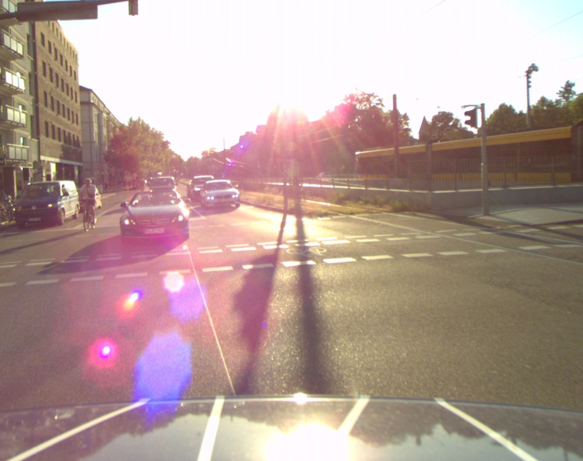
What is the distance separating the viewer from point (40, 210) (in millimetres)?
16023

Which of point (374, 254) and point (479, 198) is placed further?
point (479, 198)

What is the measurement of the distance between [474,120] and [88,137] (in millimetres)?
68715

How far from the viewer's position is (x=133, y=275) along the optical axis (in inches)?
294

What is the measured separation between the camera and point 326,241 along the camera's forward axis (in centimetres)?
1076

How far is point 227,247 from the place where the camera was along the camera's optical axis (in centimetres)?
1044

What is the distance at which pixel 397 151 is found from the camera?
33.4m

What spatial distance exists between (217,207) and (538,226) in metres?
12.8

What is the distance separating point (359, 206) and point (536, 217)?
7.06m

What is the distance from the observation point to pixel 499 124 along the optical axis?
4586 cm

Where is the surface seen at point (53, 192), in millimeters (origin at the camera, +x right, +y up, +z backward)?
(-10696, 1624, -17470)

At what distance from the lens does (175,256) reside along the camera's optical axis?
9.23 m

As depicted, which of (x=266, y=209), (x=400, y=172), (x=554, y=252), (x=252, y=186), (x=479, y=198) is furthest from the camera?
(x=252, y=186)

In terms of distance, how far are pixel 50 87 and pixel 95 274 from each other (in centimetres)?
4287

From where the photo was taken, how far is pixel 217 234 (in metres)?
12.7

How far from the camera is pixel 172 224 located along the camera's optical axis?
416 inches

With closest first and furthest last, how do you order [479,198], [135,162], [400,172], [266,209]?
[479,198] → [266,209] → [400,172] → [135,162]

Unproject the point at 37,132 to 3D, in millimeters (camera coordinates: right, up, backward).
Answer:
(-24595, 9218, -36879)

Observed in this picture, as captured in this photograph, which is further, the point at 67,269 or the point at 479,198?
the point at 479,198

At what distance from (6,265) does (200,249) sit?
440cm

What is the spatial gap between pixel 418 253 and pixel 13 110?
31.7 m

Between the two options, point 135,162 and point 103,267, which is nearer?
point 103,267

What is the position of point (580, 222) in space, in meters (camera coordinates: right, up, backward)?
(7.07, 0.29, -12.24)
